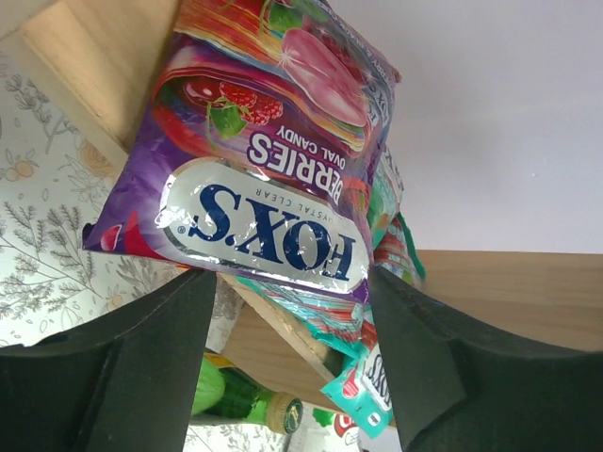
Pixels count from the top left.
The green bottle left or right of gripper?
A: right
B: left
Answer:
B
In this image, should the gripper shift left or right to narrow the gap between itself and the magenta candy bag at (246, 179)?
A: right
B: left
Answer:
B
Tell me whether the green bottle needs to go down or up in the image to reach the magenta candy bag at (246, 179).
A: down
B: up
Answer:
B
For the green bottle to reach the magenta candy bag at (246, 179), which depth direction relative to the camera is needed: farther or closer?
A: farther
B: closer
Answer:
B
